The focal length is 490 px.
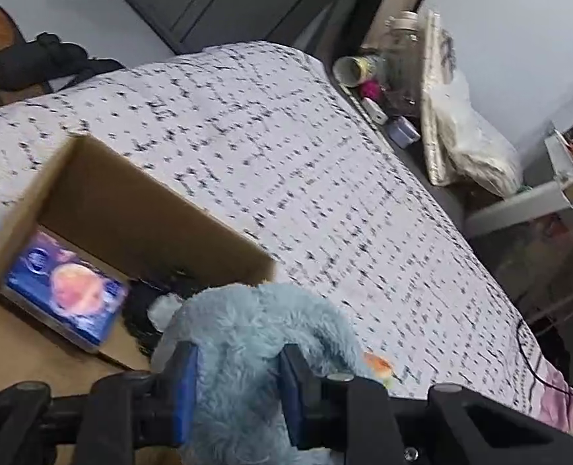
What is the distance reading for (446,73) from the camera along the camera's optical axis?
0.957m

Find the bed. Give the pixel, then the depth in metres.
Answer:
[279,115], 0.610 metres

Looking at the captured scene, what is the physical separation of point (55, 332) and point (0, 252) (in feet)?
0.318

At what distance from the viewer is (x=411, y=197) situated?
2.441 ft

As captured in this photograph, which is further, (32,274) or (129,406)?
(32,274)

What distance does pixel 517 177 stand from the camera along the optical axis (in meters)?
0.944

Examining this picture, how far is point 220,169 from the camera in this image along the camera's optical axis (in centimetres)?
49.1

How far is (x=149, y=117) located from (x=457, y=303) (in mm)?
473

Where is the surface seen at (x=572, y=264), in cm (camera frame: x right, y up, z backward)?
(70.4, -7.6, -105.8)

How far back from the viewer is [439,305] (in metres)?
0.628

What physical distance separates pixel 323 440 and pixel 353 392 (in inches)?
0.54

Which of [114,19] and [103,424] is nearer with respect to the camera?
[103,424]

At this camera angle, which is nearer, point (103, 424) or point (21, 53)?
point (103, 424)

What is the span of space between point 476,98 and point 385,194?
0.627 meters

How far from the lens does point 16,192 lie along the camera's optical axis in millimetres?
315

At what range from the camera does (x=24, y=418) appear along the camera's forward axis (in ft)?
0.246

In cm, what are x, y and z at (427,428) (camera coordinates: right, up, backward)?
(2.9, -3.9, -9.1)

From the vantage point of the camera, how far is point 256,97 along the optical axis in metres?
0.595

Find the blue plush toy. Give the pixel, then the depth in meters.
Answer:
(253,326), 0.153 meters
